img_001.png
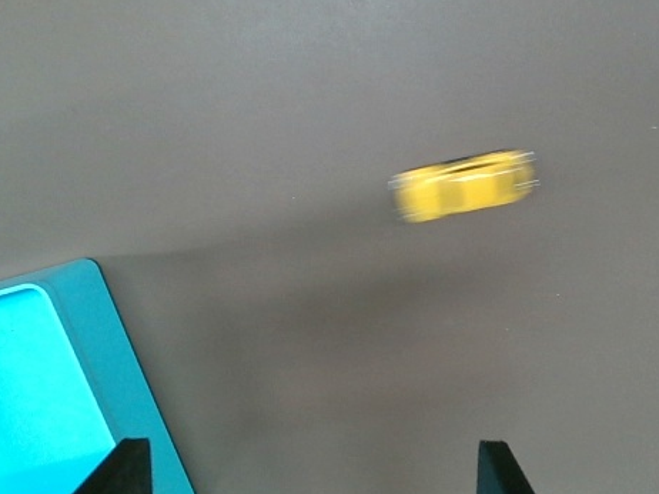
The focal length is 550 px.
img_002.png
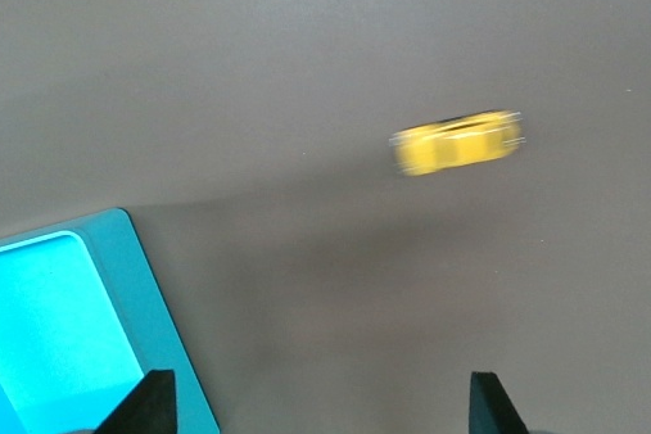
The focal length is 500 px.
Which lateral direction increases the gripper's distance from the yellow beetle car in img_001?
left
